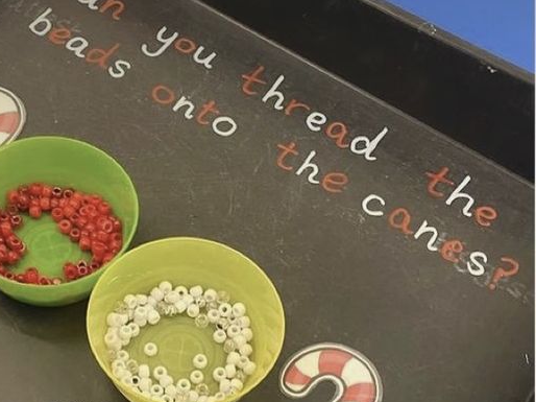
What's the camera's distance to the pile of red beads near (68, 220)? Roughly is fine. 834 mm, roughly.
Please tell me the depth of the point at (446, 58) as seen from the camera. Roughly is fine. I'd say 829 mm.
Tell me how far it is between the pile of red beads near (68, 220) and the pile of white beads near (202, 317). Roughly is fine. It's about 110 mm.
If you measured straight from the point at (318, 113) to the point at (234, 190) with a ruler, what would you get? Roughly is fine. Just about 85 mm.
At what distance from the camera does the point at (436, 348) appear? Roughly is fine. Somewhere near 816 mm.
